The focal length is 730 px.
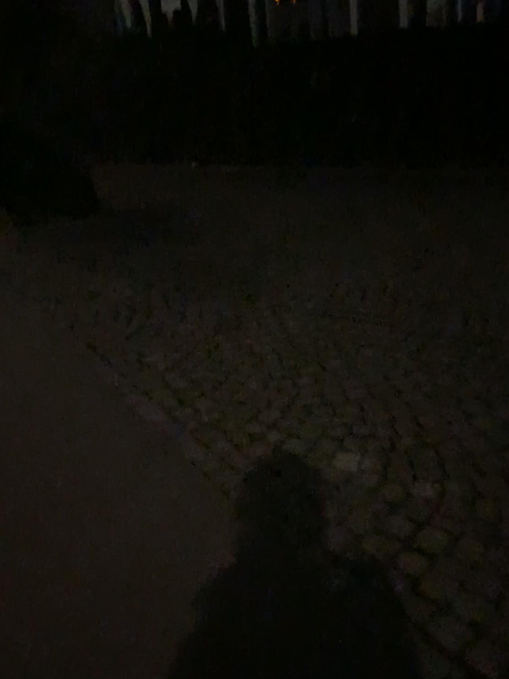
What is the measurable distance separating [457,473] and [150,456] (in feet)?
3.32

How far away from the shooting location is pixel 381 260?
4394 millimetres

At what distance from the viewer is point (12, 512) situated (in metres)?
2.28

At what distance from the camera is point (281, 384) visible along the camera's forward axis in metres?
2.92

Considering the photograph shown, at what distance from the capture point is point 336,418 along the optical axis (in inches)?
104

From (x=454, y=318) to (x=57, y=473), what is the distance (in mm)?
1957

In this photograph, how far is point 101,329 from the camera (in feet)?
11.8

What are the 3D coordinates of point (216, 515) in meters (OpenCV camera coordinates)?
(-0.11, 0.52, 2.18)

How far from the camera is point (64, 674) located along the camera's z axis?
1694 mm

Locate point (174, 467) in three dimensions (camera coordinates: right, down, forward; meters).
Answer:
(-0.26, 0.42, 2.42)

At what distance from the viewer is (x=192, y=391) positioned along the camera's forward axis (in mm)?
2913

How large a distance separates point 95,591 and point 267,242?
3276 millimetres

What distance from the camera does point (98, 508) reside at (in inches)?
88.3

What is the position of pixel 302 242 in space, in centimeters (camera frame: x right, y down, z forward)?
(32, -64, 485)

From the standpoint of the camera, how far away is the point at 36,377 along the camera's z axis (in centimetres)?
314
